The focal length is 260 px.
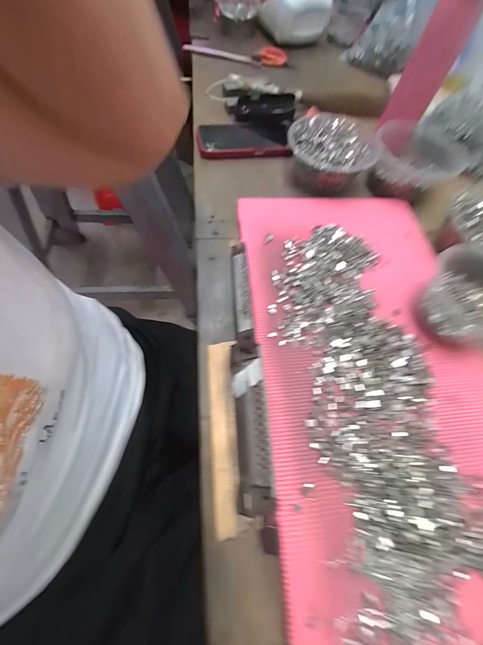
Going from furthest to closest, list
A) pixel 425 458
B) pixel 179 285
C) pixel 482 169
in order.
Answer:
pixel 179 285 → pixel 482 169 → pixel 425 458

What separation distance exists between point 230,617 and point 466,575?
0.633 feet

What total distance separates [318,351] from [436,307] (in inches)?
5.56

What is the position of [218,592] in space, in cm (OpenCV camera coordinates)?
(-1.9, 21.8, 20.9)

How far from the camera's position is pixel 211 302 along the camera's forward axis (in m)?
0.32

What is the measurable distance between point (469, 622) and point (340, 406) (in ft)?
0.57

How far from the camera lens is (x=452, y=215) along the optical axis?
354 millimetres

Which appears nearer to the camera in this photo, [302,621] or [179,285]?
[302,621]

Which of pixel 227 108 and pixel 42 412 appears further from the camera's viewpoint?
pixel 227 108

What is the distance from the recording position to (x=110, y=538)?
290mm

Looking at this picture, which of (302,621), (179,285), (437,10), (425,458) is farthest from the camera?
(179,285)

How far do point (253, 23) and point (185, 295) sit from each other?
793 mm

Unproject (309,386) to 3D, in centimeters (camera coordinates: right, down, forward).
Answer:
(7.1, 6.7, 27.0)

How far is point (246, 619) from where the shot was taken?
0.655 ft

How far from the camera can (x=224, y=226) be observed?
1.253 feet

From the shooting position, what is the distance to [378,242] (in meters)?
0.36

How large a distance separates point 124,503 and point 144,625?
11.4 cm

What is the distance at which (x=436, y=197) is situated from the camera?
0.43 metres

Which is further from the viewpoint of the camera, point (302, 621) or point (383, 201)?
point (383, 201)

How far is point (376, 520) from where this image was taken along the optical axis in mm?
221

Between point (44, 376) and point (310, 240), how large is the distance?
12.98 inches

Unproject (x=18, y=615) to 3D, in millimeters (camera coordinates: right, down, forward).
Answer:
(-223, 292, 258)

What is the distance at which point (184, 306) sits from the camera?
3.210 feet
